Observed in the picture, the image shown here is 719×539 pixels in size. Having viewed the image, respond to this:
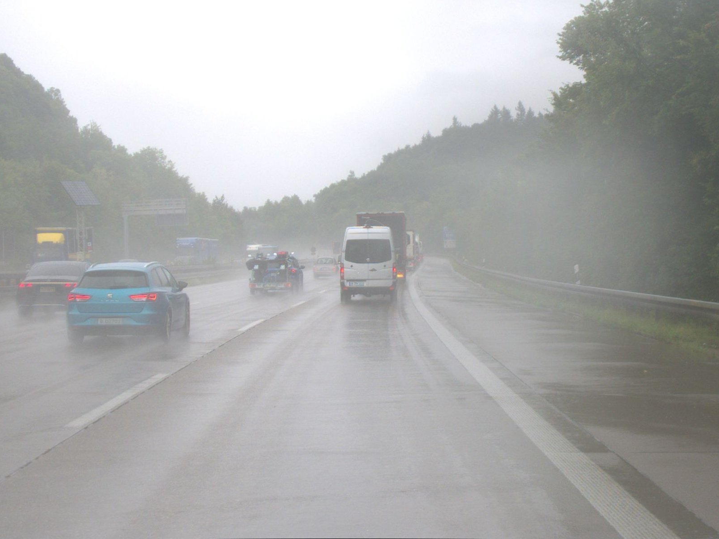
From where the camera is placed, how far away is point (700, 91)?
22978 mm

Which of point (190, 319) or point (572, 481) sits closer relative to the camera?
point (572, 481)

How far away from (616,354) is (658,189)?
2.54m

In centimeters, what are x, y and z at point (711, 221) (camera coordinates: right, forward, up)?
(527, 2309, 71)

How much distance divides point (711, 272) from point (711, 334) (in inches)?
36.2

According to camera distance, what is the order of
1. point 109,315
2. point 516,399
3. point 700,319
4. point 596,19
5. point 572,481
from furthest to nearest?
point 596,19 → point 109,315 → point 700,319 → point 516,399 → point 572,481

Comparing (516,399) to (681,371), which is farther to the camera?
(681,371)

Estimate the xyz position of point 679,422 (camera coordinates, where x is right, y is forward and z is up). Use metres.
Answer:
(4.78, 23.11, -2.28)

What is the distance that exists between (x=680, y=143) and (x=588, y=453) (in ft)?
39.7

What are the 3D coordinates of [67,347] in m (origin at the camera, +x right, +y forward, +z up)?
(-4.60, 24.23, -1.22)

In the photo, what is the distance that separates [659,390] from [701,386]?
2.00ft

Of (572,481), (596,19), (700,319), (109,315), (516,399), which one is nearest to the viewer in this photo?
(572,481)

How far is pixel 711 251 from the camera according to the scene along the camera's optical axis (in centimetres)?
2315

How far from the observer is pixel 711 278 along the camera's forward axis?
2308cm

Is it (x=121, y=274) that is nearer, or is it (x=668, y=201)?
(x=668, y=201)

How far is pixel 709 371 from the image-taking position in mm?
23028

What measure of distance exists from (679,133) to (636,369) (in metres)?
3.57

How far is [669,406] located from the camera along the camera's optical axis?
2314cm

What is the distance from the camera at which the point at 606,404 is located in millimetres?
23350

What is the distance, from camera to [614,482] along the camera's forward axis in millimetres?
10394

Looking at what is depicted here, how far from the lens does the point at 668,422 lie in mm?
23110

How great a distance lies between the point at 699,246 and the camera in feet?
76.0

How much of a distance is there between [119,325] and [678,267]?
881cm
